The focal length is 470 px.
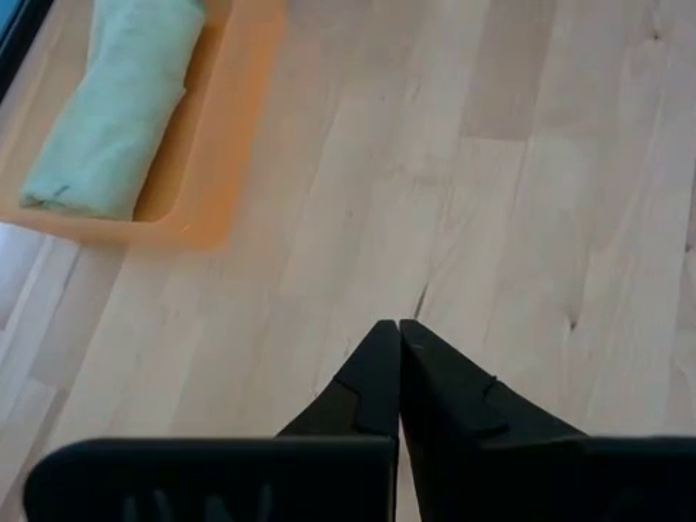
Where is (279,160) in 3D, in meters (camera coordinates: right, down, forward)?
(-0.053, -0.077, 0.360)

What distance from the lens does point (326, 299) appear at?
0.312m

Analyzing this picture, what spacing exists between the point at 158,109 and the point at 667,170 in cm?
36.1

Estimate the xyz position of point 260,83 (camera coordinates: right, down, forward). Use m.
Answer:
(-0.070, -0.142, 0.376)

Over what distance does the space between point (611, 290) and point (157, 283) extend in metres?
0.309

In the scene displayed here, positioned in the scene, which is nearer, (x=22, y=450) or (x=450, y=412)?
(x=450, y=412)

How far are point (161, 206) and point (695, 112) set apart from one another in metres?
0.375

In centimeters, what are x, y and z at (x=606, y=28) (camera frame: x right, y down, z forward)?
(17.6, -15.8, 31.8)

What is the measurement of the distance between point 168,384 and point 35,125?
249 millimetres

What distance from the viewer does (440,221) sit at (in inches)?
12.10

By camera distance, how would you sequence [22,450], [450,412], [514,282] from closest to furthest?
[450,412] → [514,282] → [22,450]

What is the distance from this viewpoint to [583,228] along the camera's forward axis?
0.918ft

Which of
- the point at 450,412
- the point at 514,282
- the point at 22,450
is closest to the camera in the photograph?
the point at 450,412

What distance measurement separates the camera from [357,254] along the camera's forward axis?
316mm

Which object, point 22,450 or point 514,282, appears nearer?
point 514,282

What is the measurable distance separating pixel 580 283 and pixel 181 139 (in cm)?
31.9

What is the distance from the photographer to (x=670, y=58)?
0.980 ft

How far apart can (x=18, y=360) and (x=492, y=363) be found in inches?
14.35

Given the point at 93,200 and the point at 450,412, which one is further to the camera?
the point at 93,200

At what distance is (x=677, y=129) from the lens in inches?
11.14

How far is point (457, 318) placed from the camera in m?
0.283

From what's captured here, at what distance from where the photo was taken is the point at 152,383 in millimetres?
330

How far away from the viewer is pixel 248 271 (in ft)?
1.104
